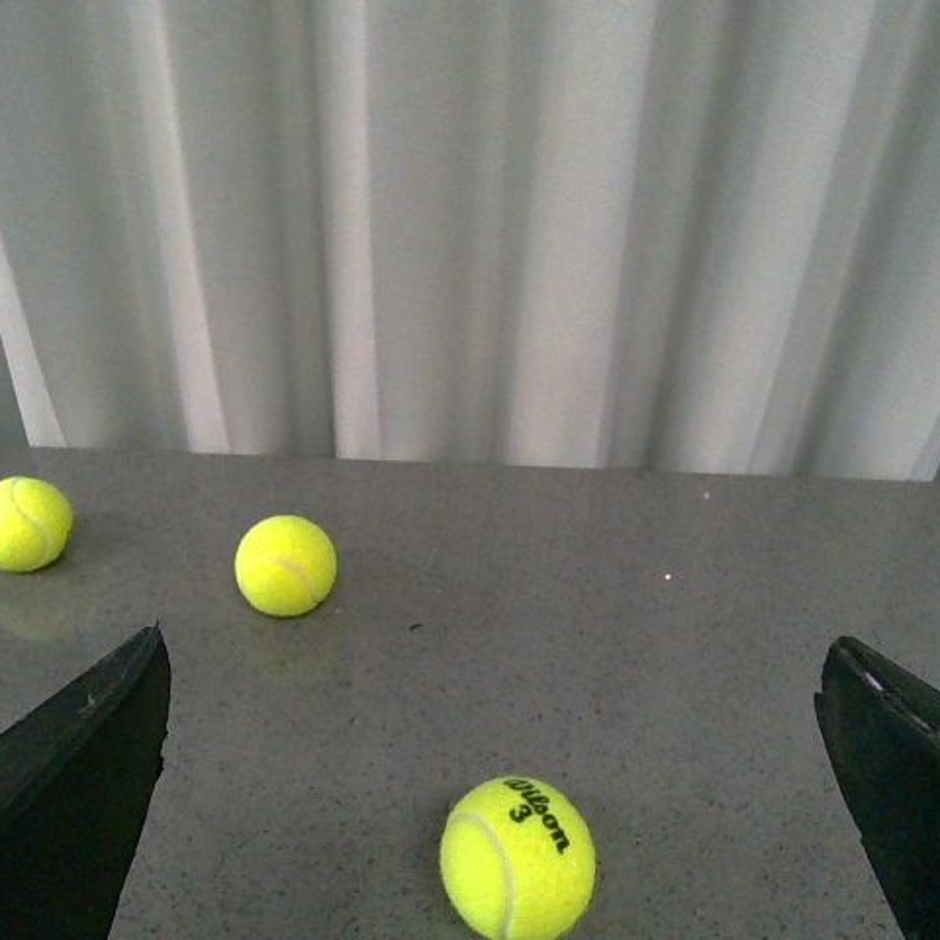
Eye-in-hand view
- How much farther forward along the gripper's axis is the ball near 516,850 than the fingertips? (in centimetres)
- 12.2 cm.
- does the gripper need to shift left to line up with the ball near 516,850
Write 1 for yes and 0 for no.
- 0
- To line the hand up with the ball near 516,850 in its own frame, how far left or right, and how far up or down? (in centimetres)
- Right 3.1 cm and down 22.0 cm.
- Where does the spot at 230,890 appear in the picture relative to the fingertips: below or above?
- Below.
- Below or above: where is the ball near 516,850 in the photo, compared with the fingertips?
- Below.
